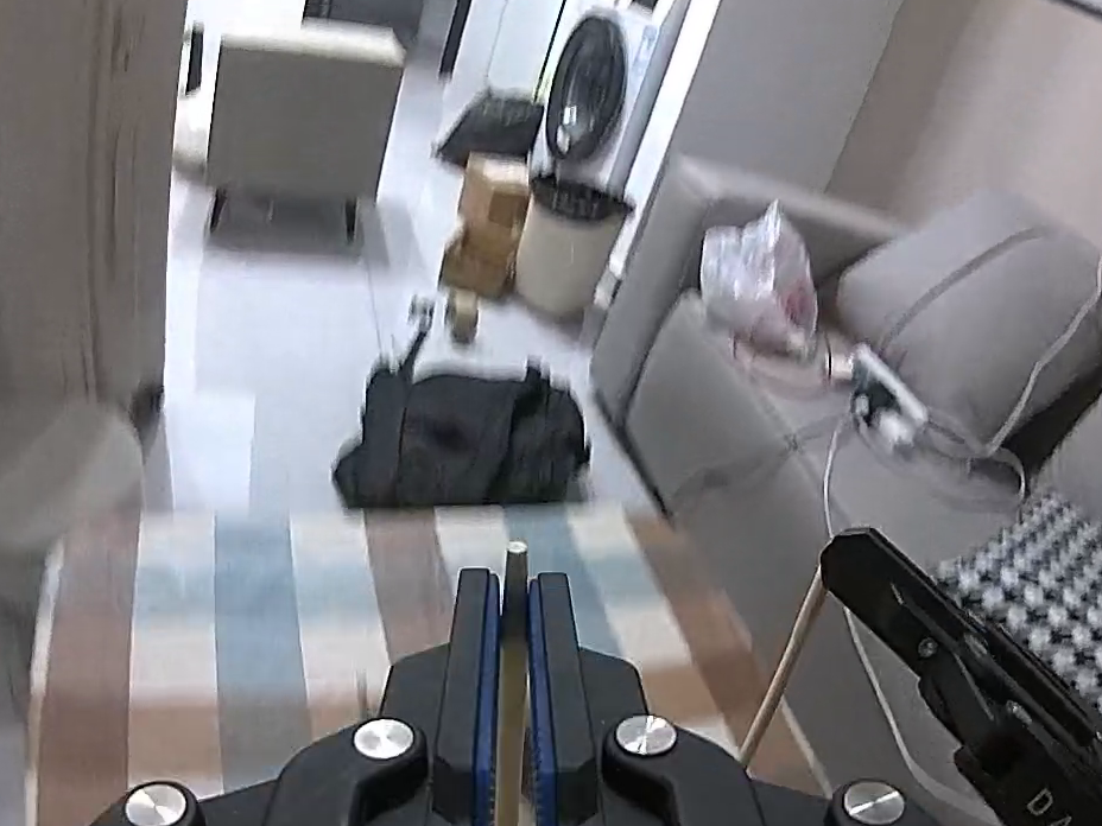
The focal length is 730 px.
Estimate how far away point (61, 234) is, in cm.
76.6
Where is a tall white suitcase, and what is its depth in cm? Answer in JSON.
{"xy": [31, 64], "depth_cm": 60.8}
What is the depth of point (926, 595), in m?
0.161
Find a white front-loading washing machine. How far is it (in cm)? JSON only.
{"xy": [618, 27], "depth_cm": 176.2}
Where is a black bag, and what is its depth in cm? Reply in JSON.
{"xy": [447, 439], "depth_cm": 115.4}
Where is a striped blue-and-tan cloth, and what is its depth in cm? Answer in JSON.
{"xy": [196, 648], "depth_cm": 47.0}
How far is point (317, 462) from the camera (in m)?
1.150
